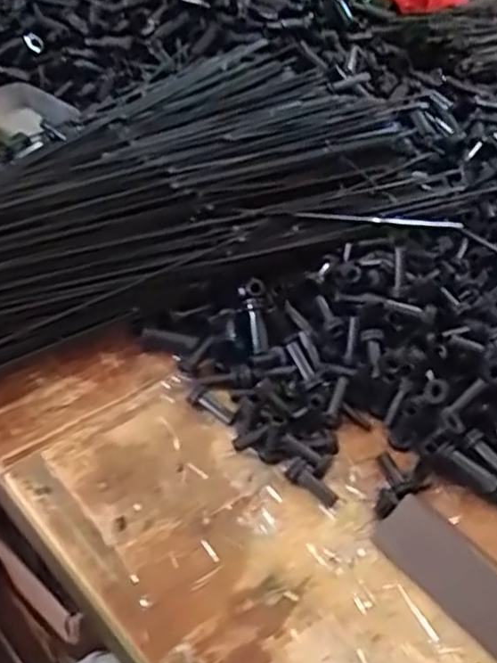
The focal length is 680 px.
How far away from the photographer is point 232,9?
821mm

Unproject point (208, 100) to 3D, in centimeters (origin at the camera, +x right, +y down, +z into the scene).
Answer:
(-3.9, -22.4, 65.6)

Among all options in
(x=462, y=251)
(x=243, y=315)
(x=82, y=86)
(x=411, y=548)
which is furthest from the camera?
(x=82, y=86)

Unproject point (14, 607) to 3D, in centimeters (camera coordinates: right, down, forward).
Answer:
(-33.7, 39.7, 96.5)

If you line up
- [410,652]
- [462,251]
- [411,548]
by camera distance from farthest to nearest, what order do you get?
[462,251] → [411,548] → [410,652]

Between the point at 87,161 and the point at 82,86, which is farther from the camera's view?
the point at 82,86

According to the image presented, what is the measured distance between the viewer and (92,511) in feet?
1.449

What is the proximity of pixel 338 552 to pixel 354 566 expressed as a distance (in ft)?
0.043

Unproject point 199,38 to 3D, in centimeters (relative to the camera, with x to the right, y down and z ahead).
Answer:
(-6.0, -35.1, 81.1)

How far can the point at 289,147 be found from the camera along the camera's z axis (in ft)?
2.001

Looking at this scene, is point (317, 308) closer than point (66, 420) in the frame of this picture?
No

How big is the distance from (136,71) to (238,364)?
43.8 centimetres

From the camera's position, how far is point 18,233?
506mm

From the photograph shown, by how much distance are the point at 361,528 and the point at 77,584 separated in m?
0.185

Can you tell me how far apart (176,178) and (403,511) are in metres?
0.310

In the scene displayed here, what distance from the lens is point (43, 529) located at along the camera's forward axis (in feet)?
1.416

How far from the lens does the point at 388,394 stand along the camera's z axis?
0.518 meters

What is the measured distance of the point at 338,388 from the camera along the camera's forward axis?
0.518 metres

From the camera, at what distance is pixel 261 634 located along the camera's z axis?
40.0 centimetres

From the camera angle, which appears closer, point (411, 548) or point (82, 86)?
point (411, 548)

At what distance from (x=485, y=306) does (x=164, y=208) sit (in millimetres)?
265

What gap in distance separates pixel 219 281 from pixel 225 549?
219 millimetres

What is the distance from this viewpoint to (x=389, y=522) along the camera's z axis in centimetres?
45.2
